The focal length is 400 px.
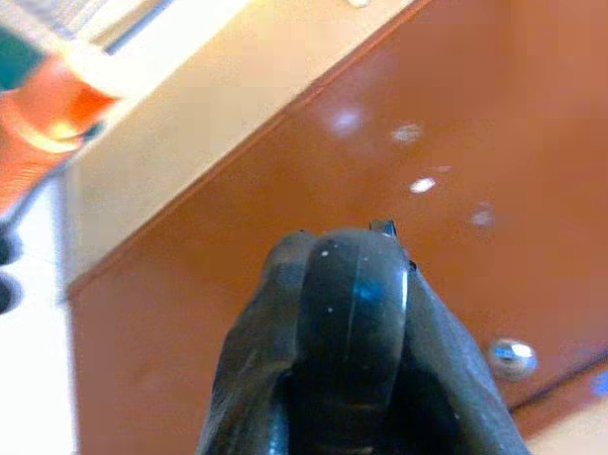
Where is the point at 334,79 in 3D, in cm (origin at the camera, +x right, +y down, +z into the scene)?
(8.6, -42.5, 114.1)

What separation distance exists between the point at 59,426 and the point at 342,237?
1.033 meters

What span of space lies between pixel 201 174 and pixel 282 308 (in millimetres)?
1164

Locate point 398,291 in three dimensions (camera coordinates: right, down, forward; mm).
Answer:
(14, 9, 59)

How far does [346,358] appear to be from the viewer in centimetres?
5.9

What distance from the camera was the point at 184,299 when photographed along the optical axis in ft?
2.918

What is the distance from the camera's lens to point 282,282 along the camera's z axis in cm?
7.1

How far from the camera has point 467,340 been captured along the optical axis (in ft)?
0.221

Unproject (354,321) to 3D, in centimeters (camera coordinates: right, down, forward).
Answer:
(0.7, 1.4, 5.8)

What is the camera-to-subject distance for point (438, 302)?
0.239ft

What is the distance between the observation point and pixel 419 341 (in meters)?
0.061

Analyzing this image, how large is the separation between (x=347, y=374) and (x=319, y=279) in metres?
0.014

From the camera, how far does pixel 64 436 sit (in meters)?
0.844

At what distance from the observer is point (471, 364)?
6.2 cm

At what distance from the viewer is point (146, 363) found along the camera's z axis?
0.865 metres

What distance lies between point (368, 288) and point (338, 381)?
1.5cm
